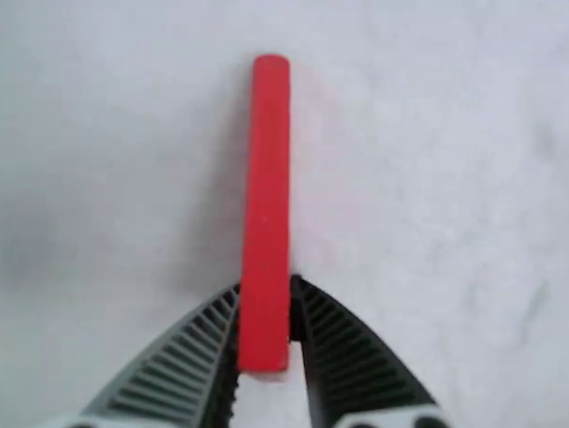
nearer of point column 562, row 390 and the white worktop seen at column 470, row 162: white worktop seen at column 470, row 162
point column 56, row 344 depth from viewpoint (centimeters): 12.7
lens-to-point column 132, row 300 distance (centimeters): 12.0
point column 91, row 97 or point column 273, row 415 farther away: point column 273, row 415
